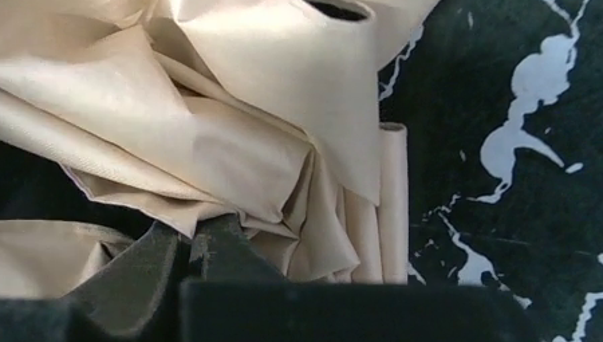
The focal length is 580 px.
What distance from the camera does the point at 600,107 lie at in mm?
102

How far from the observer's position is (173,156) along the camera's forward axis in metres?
0.109

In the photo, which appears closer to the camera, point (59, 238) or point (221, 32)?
point (221, 32)

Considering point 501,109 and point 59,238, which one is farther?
point 59,238

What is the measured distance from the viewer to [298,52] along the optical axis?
0.096m

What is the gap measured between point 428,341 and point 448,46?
0.278ft

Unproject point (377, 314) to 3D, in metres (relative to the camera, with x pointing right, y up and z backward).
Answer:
(0.004, -0.008, -0.034)

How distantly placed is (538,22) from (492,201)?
0.116 ft

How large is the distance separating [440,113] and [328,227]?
33mm

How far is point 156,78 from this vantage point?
10.8cm

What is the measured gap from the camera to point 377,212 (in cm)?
12.8

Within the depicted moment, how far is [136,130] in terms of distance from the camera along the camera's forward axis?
0.106 meters

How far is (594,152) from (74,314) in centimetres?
9.5

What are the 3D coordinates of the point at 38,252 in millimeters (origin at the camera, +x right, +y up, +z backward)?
(-62, -19, -132)

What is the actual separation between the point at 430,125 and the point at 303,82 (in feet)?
0.101

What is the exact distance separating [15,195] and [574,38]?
0.124 m

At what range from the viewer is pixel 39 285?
0.428 feet

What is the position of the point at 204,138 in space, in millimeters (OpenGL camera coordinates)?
(-19, 6, -109)

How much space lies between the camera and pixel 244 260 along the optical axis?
0.309 ft

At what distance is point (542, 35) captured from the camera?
0.102 metres

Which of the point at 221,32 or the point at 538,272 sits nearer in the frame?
the point at 221,32
